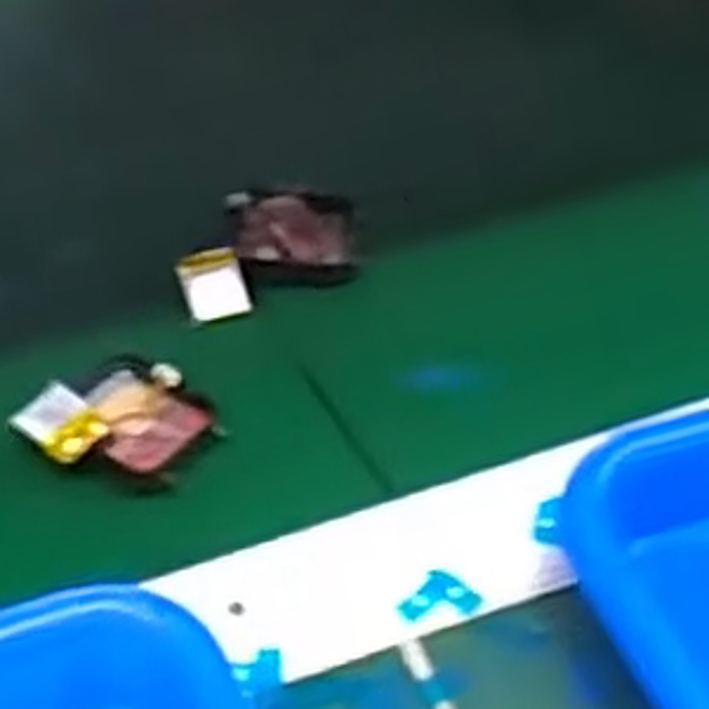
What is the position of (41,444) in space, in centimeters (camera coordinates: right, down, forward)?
(-8.8, 2.5, 42.6)

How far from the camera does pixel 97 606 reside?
0.368 meters

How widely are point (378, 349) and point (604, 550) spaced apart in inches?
4.52

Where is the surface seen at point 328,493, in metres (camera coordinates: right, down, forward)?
(-0.008, 0.039, 0.441)

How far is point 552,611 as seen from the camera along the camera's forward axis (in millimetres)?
410

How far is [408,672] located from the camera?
15.70 inches

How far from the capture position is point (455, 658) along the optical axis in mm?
402

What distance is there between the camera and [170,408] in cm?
44.8

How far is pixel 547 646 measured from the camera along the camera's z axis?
0.404 meters

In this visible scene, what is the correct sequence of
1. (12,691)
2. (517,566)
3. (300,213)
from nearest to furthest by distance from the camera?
(12,691)
(517,566)
(300,213)

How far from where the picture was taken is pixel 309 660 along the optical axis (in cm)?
39.9

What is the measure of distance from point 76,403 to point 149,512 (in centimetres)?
3.8

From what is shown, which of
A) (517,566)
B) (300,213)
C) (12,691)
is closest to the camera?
(12,691)

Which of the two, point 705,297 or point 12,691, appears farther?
point 705,297

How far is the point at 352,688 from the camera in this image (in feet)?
1.295

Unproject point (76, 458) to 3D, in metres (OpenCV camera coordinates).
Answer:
(-0.077, 0.029, 0.426)

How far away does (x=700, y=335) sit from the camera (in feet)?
1.668

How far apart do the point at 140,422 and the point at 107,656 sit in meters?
0.092

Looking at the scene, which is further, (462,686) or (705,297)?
(705,297)

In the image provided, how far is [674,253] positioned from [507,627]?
0.168 metres

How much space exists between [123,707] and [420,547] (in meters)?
0.096

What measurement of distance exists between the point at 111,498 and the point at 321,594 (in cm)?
6.6

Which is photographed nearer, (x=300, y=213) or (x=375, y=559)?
(x=375, y=559)
